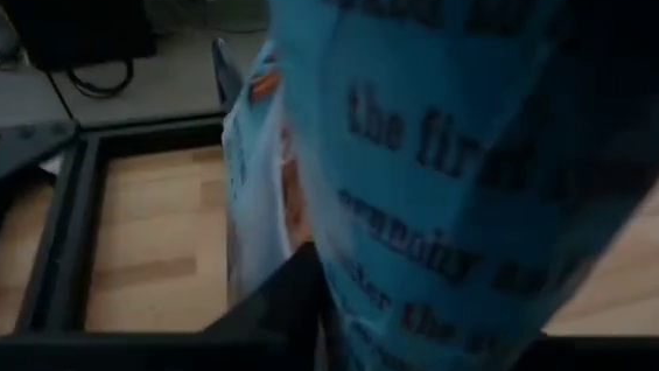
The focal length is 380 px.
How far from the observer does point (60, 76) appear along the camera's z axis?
69.86 inches

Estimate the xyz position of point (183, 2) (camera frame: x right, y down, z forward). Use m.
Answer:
(-0.959, -1.198, 2.463)

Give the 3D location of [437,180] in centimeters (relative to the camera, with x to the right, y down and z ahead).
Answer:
(1.3, -0.1, 4.6)

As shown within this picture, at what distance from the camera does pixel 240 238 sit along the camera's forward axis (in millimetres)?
128

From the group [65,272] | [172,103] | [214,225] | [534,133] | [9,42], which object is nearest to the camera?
[534,133]

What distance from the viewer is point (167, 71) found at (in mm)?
1857

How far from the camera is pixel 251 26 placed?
2275 millimetres

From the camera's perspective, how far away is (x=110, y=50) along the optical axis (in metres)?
1.865

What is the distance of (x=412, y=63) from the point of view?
1.70 inches

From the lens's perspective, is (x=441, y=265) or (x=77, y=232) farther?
(x=77, y=232)

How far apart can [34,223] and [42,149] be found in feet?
0.197

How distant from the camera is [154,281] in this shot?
0.652 feet

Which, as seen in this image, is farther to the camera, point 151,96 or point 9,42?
point 9,42

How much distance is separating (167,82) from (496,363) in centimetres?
198.4

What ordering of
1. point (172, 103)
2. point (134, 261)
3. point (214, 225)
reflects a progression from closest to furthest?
point (134, 261) → point (214, 225) → point (172, 103)

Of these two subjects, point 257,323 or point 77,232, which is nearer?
point 257,323

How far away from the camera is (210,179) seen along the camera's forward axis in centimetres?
25.6

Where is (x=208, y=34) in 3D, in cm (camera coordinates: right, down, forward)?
(-70.1, -87.0, 216.8)

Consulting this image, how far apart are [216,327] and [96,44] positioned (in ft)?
7.240

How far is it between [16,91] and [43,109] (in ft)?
0.740

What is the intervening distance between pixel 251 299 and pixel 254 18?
8.421 ft

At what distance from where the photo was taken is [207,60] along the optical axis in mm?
1961

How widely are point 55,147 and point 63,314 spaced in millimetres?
141
